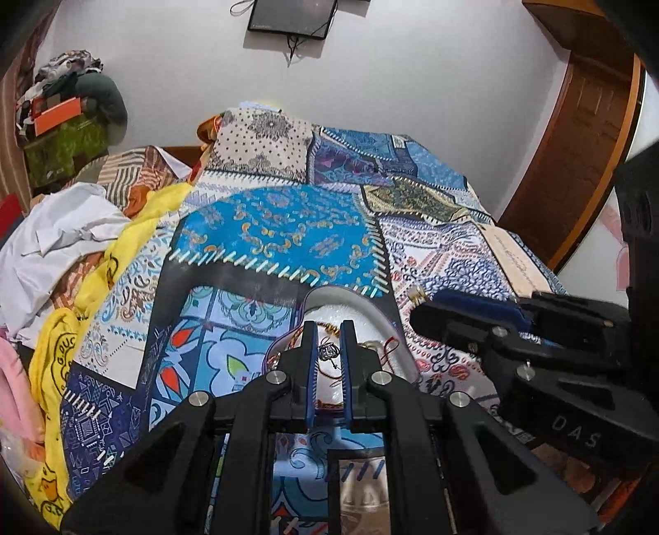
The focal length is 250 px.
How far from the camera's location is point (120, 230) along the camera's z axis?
0.407 m

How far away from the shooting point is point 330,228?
293mm

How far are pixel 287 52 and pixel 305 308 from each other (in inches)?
54.43

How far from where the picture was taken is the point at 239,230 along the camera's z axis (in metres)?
0.232

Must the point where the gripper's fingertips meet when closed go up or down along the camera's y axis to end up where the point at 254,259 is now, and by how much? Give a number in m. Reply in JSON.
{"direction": "up", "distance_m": 0.040}

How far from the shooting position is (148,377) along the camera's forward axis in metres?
0.139

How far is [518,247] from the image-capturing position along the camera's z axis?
0.398m

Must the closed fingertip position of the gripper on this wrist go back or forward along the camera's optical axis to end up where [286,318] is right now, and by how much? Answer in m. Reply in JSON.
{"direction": "forward", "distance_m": 0.068}

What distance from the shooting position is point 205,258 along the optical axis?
20.7 cm

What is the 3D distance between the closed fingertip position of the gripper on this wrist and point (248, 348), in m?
0.076

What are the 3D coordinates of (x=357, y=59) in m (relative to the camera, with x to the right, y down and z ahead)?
(0.146, -1.113, 1.029)

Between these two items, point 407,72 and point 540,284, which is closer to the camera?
point 540,284

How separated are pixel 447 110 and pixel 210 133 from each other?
1.463 metres

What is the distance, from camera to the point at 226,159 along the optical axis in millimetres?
471

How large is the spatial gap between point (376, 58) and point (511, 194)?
1663 mm

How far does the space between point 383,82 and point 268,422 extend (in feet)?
5.142

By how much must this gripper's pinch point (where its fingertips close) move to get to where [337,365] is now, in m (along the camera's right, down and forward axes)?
(0.005, 0.030, 0.024)

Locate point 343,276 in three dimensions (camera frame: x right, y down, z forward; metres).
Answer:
(0.013, 0.011, 0.252)

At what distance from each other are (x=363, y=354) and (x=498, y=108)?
204.3 cm

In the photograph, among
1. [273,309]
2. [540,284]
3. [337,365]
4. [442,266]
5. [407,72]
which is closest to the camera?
[337,365]

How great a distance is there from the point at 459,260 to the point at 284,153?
16.02 inches

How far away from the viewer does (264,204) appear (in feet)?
0.933

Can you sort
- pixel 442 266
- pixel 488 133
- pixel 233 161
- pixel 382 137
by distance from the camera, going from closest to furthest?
pixel 442 266 < pixel 233 161 < pixel 382 137 < pixel 488 133

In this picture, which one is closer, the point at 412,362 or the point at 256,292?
the point at 412,362

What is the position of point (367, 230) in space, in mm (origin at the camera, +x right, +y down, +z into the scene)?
(46, -44, 314)

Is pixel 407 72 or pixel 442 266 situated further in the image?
pixel 407 72

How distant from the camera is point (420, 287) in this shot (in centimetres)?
26.6
